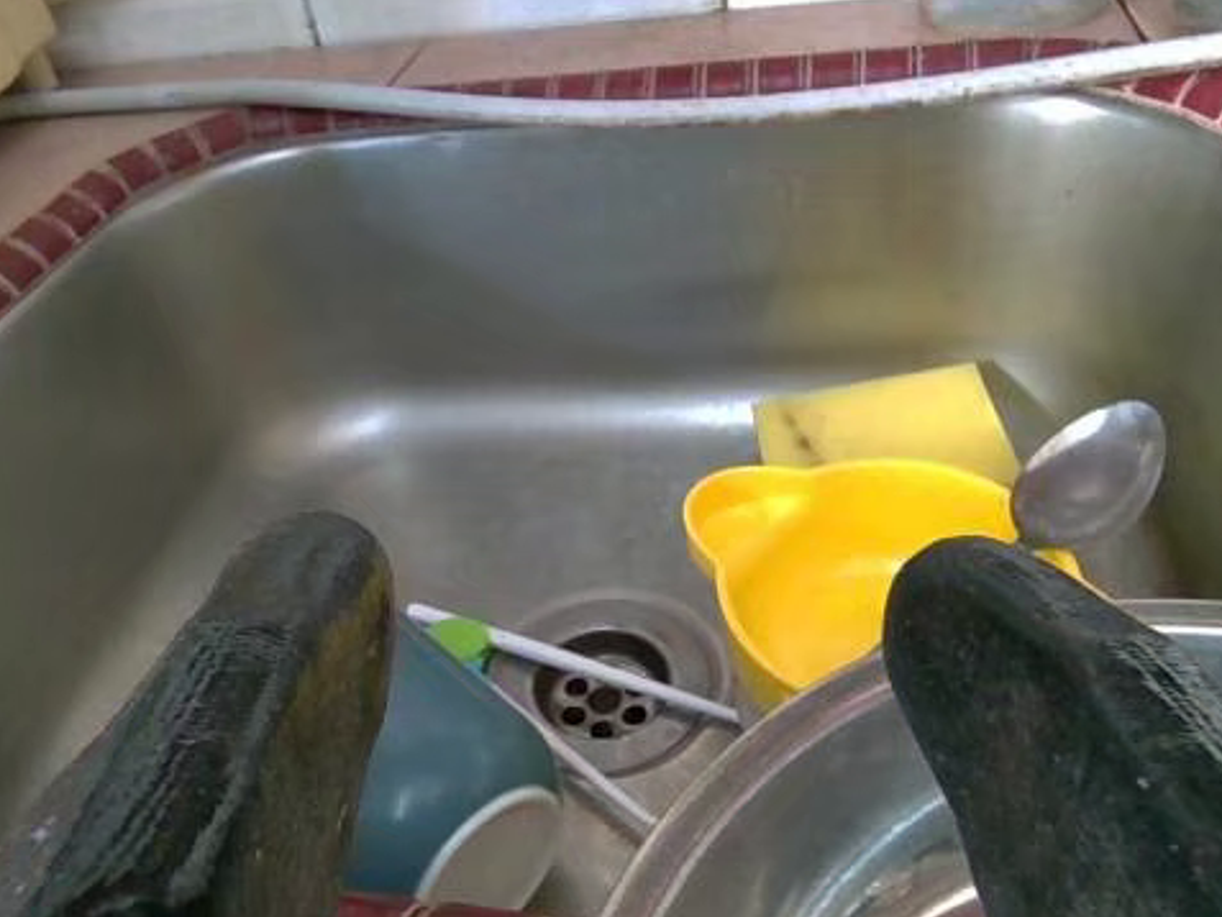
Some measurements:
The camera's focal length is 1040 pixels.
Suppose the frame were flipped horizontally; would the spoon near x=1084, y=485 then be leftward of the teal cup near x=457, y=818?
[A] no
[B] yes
[B] yes
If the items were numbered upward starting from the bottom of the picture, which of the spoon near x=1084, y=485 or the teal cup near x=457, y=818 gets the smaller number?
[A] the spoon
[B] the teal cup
[B] the teal cup
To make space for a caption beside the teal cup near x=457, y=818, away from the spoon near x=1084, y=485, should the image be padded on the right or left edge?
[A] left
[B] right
[A] left
